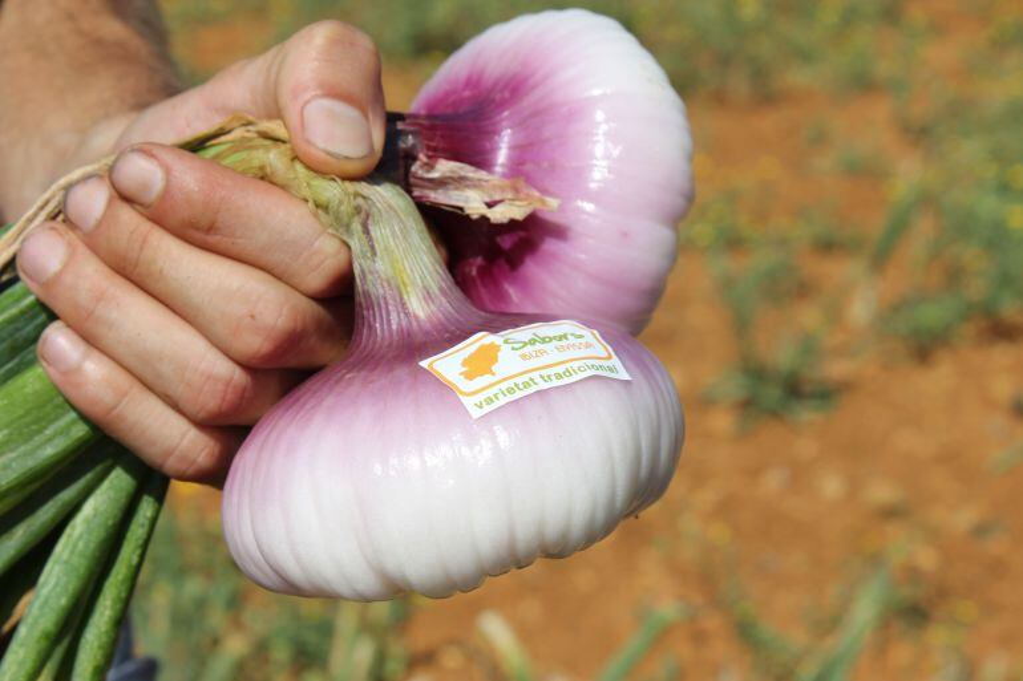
Q: How much does the label sticker at (x=522, y=363) measure along its longest side? Round it.
A: Roughly 2 in.
Q: How far does the label sticker at (x=522, y=363) lie from the point of view of this shot? Round it.
A: The camera is 19 in from the label sticker at (x=522, y=363).
Q: distance camera the onion at (x=427, y=444)
Round it.
A: Roughly 18 in.
Q: Grasp planning: width of the onion at (x=427, y=444)? Round it.
A: Approximately 4 in.
